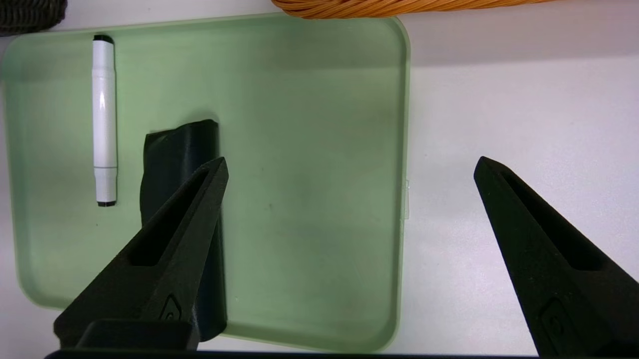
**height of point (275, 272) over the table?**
approximately 0.0 cm

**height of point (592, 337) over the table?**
approximately 18.8 cm

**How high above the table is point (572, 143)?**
approximately 0.0 cm

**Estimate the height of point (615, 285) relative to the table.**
approximately 18.1 cm

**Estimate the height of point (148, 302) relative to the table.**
approximately 20.5 cm

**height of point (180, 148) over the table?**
approximately 4.0 cm

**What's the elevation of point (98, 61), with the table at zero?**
approximately 1.6 cm

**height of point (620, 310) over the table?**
approximately 18.7 cm

